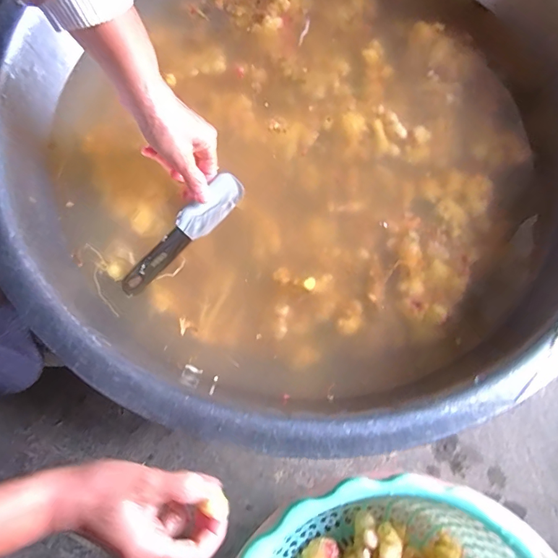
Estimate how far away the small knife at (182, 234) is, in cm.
46.4
